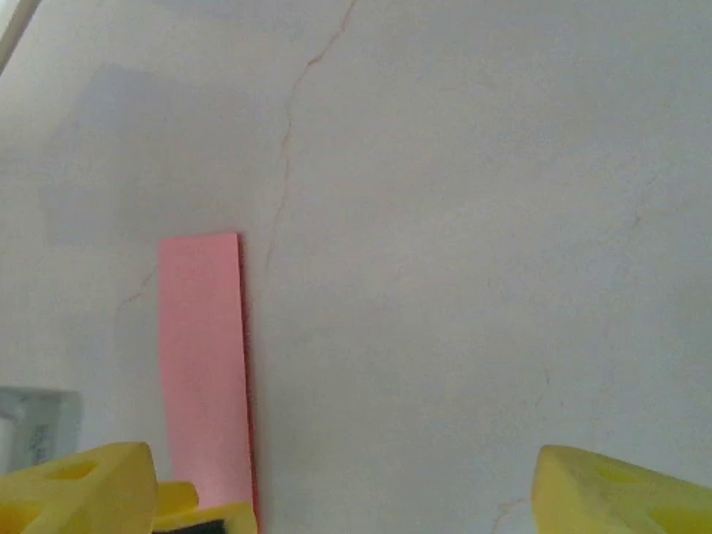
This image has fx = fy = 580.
I need to center on the paper at 205,356. Shift left or right?
Left.
The paper at 205,356: how far in front of the fingers, along the direction the hand points in inches?
About 8.8 inches.
